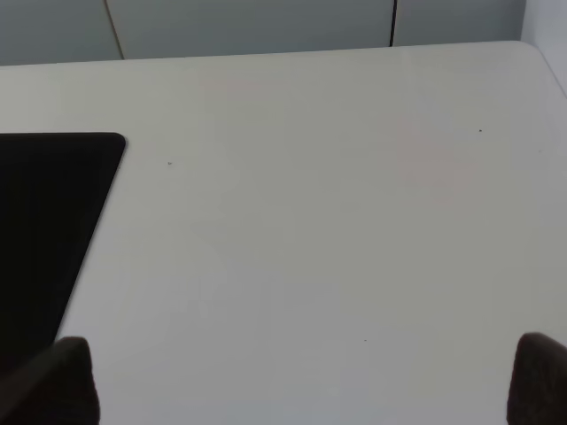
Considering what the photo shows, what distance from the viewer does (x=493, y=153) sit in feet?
1.629

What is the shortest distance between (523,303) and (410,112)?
8.96 inches

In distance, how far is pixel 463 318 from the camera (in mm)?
389

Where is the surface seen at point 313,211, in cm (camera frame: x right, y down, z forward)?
(2.4, -0.2, 45.7)

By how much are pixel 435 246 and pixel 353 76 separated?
242 millimetres

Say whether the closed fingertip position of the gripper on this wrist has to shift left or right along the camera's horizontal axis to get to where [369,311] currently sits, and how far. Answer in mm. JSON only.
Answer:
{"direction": "right", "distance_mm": 59}

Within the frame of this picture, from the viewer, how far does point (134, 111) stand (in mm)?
562

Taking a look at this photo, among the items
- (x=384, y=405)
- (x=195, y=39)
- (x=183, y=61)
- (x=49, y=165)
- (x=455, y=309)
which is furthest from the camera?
(x=195, y=39)

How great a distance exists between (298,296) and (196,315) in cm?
7.6

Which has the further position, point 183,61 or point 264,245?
point 183,61

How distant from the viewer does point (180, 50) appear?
736mm

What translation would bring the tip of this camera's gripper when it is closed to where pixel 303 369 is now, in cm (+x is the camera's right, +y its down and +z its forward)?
(1.0, 7.6, 24.6)

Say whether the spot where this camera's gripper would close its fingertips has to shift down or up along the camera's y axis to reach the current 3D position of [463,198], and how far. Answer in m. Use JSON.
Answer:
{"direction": "up", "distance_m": 0.042}

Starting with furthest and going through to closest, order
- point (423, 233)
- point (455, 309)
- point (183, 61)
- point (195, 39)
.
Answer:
point (195, 39), point (183, 61), point (423, 233), point (455, 309)

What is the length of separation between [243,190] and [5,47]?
0.501 m

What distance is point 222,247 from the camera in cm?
43.4

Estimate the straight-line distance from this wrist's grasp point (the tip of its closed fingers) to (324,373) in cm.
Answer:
25.7

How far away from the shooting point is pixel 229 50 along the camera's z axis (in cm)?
73.4

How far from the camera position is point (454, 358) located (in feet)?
1.218

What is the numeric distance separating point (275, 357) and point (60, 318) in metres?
0.159

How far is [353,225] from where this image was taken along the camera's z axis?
1.461 ft

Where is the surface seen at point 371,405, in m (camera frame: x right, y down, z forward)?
(0.056, 0.124, 0.351)

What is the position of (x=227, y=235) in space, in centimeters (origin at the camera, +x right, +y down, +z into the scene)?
(-4.8, 1.9, 44.2)

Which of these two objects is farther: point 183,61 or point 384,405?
point 183,61

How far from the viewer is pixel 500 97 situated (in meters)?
0.554

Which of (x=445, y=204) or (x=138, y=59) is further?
(x=138, y=59)

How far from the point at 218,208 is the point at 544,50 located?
0.412m
